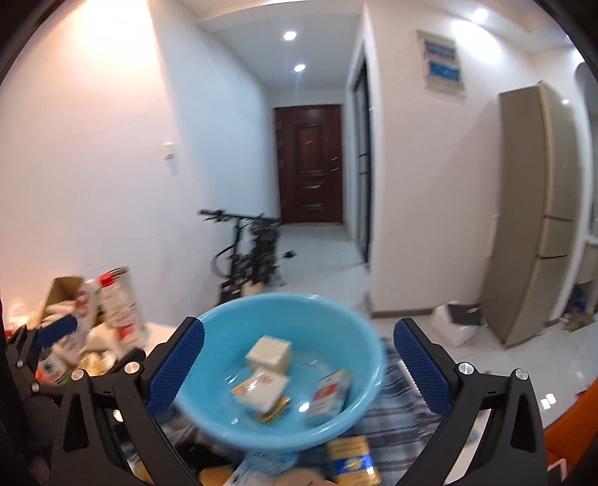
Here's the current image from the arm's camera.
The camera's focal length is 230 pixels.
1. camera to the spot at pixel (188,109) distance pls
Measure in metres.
Close to 1.210 m.
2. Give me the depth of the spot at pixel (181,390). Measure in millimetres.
I'd say 212 mm.
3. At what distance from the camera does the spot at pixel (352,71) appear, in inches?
It's 76.1 in away.
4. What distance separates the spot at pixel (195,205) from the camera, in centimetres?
Around 145.4 cm.
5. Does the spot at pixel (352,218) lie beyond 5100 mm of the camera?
No.
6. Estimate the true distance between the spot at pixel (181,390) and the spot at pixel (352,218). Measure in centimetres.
It's about 338.0 cm.
